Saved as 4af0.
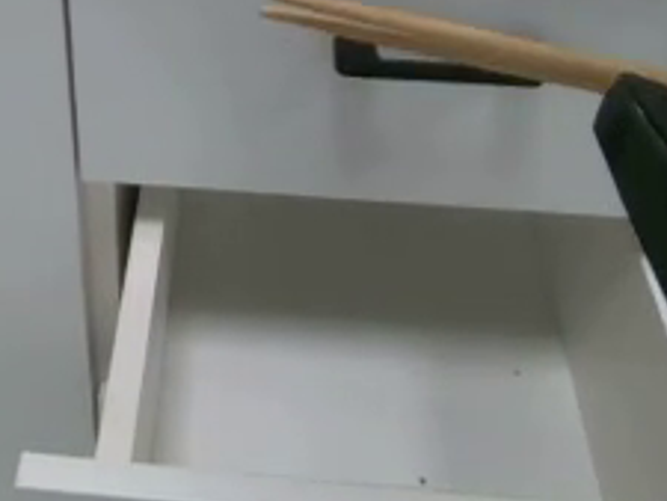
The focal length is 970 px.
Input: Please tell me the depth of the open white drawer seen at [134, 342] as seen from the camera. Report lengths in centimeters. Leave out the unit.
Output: 52.1
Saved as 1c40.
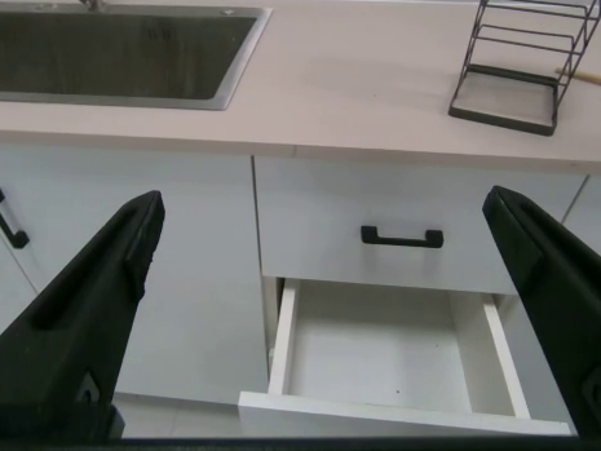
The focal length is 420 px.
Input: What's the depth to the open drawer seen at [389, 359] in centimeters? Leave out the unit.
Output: 71.4
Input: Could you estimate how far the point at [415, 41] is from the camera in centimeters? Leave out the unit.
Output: 70.0
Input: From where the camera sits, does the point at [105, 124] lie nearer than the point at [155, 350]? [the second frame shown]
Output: yep
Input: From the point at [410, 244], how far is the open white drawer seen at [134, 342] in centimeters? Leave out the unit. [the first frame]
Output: 31.0
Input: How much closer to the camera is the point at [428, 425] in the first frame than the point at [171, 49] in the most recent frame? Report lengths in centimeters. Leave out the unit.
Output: 17.1
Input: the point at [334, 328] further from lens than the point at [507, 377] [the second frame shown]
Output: yep
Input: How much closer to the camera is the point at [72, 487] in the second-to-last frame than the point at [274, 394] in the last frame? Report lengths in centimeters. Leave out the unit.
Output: 7.7
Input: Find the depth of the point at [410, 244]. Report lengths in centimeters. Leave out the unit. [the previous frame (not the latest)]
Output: 77.7
